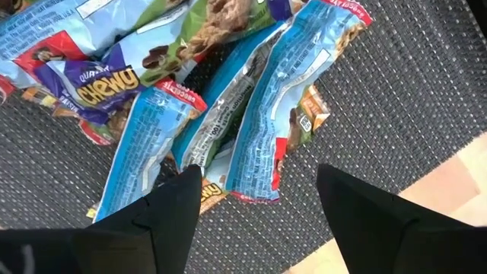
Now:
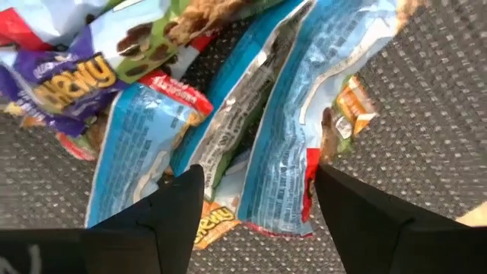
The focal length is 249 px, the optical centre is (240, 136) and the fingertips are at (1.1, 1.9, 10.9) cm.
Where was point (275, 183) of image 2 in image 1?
[252, 162]
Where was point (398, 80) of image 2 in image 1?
[349, 88]
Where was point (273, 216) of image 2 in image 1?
[251, 185]
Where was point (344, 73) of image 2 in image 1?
[303, 84]
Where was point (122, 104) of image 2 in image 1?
[140, 102]
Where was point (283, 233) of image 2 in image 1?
[258, 198]
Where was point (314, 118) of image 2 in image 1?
[283, 115]
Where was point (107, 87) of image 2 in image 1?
[132, 89]
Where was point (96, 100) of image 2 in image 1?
[121, 98]
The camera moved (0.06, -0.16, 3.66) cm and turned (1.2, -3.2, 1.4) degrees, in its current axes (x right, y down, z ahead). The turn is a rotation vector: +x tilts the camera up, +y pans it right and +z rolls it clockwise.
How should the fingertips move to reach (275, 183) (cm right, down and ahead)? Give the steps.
In image 1: (252, 162)
Lens distortion: small
With the camera's turn undone = (252, 162) rotated by (-1.2, 3.2, -1.4) degrees = (267, 167)
Disparity in y = 167 - 183 = -16 px
Pixels from centre = 167 - 136 = 31 px
Depth = (focal length * move down - pixels from centre * move ahead) / disparity = (249 * (-0.16) - 31 * 3.66) / (-16) = (-39.84 - 113.46) / (-16) = -153.3 / (-16) = 9.6 cm
Right of the camera = (x - centre x) * depth / focal length = (275 - 240) * 9.6 / 249 = 1.3 cm
Down from the camera = (y - centre y) * depth / focal length = (183 - 136) * 9.6 / 249 = 1.8 cm
From the fingertips = (right, down, depth) - fingertips = (1.3, 1.8, 9.6) - (1.1, 1.9, 10.9) = (0.2, -0.1, -1.3) cm
Between the fingers? yes
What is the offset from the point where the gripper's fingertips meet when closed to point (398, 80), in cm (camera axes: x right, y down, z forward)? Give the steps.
In image 1: (349, 88)
Lens distortion: small
With the camera's turn undone = (349, 88) rotated by (-1.2, 3.2, -1.4) degrees = (364, 89)
Disparity in x = 364 - 398 = -34 px
Pixels from centre = 364 - 240 = 124 px
Depth = (focal length * move right - pixels from centre * move ahead) / disparity = (249 * 0.06 - 124 * 3.66) / (-34) = (14.94 - 453.84) / (-34) = -438.9 / (-34) = 12.9 cm
Right of the camera = (x - centre x) * depth / focal length = (398 - 240) * 12.9 / 249 = 8.2 cm
Down from the camera = (y - centre y) * depth / focal length = (80 - 136) * 12.9 / 249 = -2.9 cm
From the fingertips = (right, down, depth) - fingertips = (8.2, -2.9, 12.9) - (1.1, 1.9, 10.9) = (7.1, -4.8, 2.0) cm
Between the fingers? no
